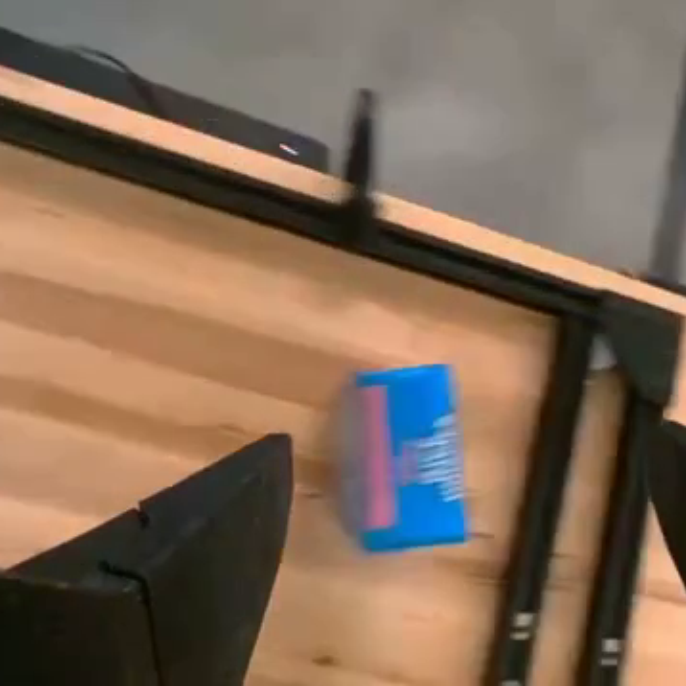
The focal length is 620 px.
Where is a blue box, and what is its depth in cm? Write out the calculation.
Location: (405, 506)
Edges: (393, 369), (407, 547)
Apparent size = √((407 − 393)² + (547 − 369)²) = 179 px
True size ≈ 6.9 cm
Depth = focal length × true size / apparent size = 620 × 6.9 / 179 = 23.9 cm
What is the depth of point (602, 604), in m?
0.362
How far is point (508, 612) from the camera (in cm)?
35.8
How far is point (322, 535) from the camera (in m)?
0.352
